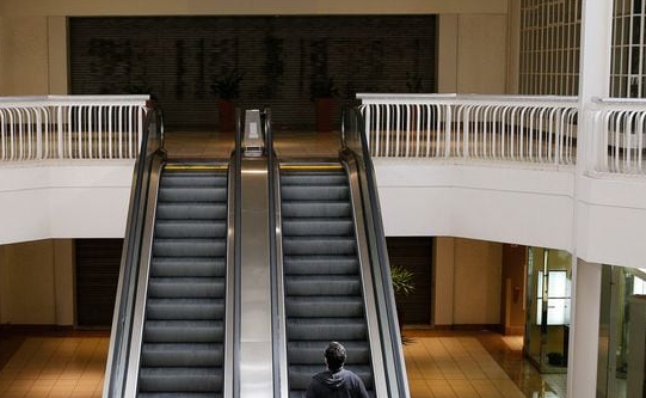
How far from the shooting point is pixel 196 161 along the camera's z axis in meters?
15.7

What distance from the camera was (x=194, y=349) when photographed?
11.6 meters

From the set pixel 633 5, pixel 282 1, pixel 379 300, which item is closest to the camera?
pixel 379 300

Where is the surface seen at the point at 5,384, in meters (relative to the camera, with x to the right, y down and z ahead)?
(-5.92, 3.45, 19.15)

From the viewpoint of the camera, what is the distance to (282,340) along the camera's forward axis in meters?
10.9

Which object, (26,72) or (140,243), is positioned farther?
(26,72)

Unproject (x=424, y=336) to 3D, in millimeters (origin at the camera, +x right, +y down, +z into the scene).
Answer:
(2245, 3052, 23412)

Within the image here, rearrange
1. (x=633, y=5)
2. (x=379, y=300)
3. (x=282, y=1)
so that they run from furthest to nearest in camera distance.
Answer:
(x=282, y=1) → (x=633, y=5) → (x=379, y=300)

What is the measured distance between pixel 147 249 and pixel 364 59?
12.8m

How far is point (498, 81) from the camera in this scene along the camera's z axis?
2427 centimetres

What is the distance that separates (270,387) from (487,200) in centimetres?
579

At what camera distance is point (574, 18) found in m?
19.4

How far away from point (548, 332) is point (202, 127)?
918 centimetres

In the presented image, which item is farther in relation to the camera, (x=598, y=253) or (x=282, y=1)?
(x=282, y=1)

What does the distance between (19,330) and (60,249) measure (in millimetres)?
2082

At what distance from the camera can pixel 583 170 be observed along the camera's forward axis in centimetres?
1316

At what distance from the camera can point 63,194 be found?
15.1 m

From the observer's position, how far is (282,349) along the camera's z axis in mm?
10717

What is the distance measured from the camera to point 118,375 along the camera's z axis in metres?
10.7

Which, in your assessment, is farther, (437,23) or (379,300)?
(437,23)

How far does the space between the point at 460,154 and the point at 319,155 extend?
221 centimetres

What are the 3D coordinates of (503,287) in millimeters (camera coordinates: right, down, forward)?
(4048, 1998, 23919)

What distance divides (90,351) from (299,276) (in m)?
9.92
